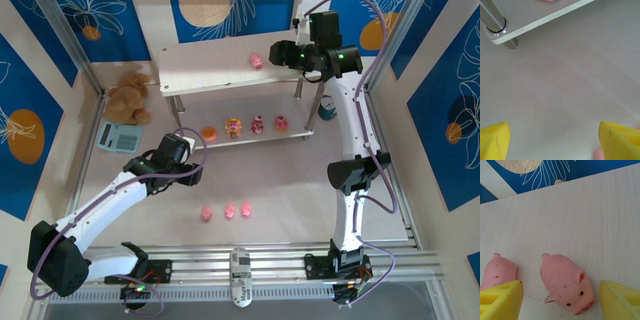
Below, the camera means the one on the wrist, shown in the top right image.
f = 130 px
<question>How far into the scene is the spot at column 597, row 14, counting from the camera, in cm? No need to be exact. Write numbers in words.</question>
<answer>Twenty-six centimetres.</answer>
<question>In this image, is the spot at column 545, row 52 over 14 centimetres away from the camera? Return a boolean.</question>
<answer>True</answer>
<question>Please compare the spot at column 484, row 9 and the spot at column 551, row 45 and say which is nearer to the camera.</question>
<answer>The spot at column 484, row 9.</answer>
